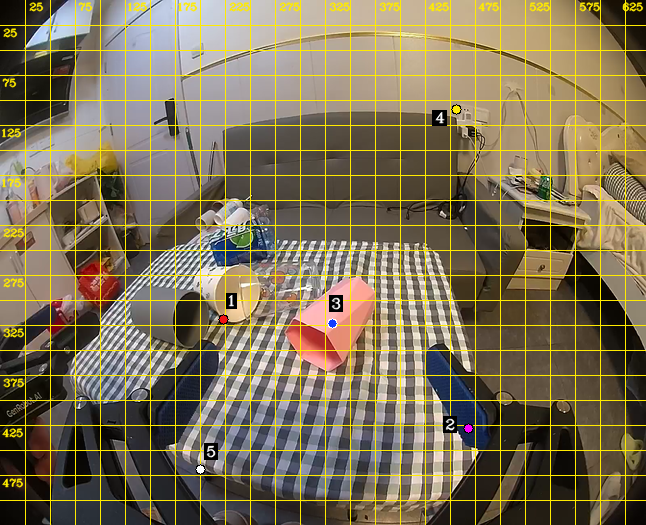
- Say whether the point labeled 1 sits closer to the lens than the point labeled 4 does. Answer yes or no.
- yes
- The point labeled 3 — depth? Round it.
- about 23 cm
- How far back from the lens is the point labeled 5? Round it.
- about 16 cm
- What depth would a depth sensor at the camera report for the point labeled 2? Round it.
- about 6 cm
